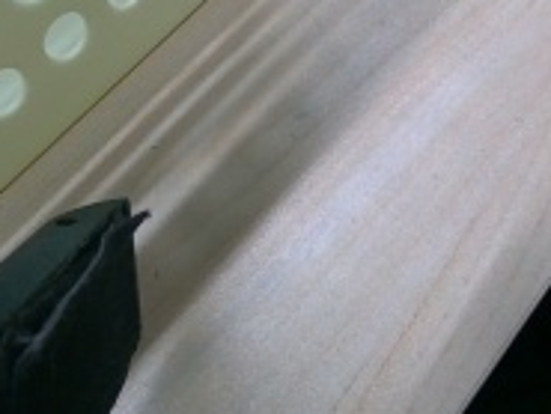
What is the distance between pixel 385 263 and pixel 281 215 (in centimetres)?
2.2

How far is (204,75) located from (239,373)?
0.064m

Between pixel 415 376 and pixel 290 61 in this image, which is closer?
pixel 415 376

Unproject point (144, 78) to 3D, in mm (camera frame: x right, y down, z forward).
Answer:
(-28, -28, 141)

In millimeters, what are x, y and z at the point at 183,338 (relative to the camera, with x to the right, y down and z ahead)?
(-16, 23, 117)

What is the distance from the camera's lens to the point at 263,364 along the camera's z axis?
0.373ft

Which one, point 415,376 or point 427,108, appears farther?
point 427,108

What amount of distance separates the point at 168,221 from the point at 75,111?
3.1 centimetres

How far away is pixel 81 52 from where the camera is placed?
0.407 ft

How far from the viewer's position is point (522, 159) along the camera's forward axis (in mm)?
124

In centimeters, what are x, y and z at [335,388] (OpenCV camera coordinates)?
(1.0, 3.1, 11.1)

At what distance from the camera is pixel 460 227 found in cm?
12.0

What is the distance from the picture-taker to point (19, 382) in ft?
0.212

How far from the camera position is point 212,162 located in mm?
131

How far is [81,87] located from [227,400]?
67 mm

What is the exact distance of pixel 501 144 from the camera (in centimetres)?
12.6

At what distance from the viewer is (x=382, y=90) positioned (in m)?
0.134

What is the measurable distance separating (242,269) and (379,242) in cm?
2.6

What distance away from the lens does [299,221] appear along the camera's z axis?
124mm

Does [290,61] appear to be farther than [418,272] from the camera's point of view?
Yes
